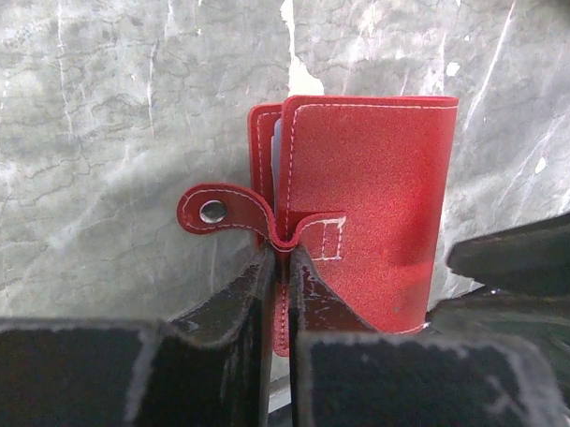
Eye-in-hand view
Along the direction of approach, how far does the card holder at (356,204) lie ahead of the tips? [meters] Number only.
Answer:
0.013
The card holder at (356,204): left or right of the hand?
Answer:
right
